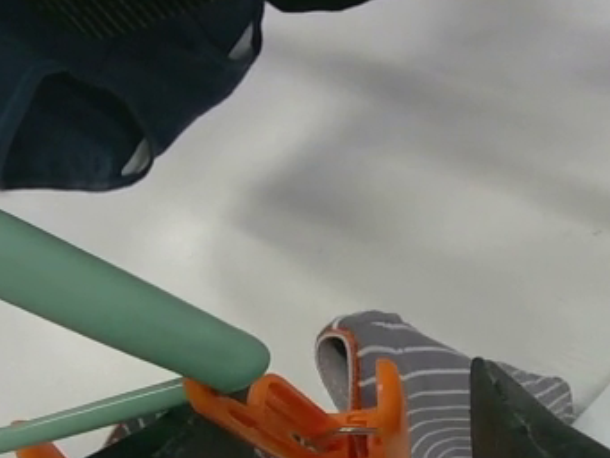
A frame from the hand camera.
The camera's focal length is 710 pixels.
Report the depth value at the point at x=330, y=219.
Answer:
About 51cm from the camera.
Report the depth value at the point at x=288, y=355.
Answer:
About 47cm from the camera.
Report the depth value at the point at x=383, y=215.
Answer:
About 50cm from the camera.
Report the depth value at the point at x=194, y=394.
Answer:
About 11cm from the camera.
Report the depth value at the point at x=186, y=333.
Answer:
About 10cm from the camera.
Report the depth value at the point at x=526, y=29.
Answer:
About 54cm from the camera.
